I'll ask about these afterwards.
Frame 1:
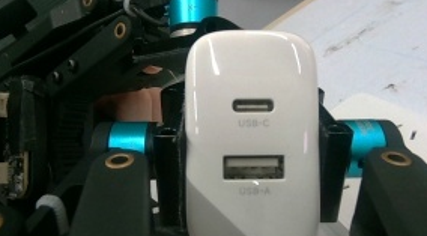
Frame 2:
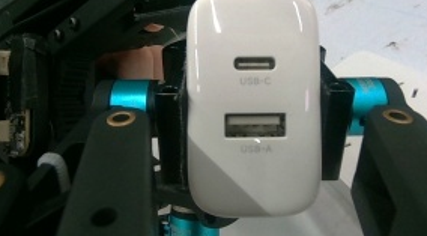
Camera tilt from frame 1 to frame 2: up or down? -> down
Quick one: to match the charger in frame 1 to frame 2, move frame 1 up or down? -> up
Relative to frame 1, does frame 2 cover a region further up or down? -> down
